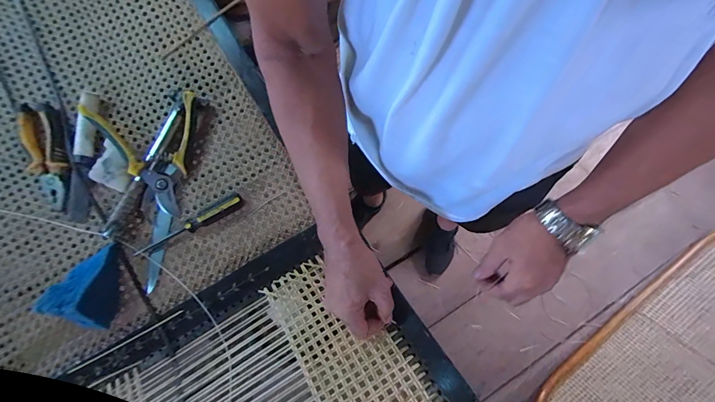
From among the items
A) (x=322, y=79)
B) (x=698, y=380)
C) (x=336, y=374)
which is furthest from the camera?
(x=698, y=380)

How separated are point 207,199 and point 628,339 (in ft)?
4.740

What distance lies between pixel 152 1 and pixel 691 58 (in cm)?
66.1

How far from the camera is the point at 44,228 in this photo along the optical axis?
1.577 feet

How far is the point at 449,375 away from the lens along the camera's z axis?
1.301 feet

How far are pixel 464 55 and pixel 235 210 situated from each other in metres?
0.389

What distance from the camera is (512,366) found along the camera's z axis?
1.202 meters

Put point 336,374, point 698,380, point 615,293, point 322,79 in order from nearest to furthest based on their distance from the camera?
point 322,79
point 336,374
point 698,380
point 615,293

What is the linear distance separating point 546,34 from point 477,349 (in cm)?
124.2

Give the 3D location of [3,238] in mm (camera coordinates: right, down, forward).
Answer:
(-503, 53, 478)

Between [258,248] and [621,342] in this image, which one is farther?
[621,342]

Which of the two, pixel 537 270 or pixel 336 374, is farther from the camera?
pixel 336 374

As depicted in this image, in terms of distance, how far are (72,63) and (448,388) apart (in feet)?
2.275

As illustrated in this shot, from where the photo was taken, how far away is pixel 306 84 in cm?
33.9

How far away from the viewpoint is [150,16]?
0.524 metres

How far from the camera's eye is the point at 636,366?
113.1cm

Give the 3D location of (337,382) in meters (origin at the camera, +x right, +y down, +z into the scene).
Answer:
(-0.026, 0.228, 0.422)

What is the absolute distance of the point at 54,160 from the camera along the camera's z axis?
0.478 metres

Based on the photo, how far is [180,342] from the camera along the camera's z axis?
1.555 feet

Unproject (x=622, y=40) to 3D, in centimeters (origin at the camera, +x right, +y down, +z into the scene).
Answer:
(16.1, -9.7, 20.4)

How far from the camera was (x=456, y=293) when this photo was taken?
4.076 ft

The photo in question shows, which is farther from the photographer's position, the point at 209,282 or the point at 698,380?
the point at 698,380

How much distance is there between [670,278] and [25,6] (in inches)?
75.55
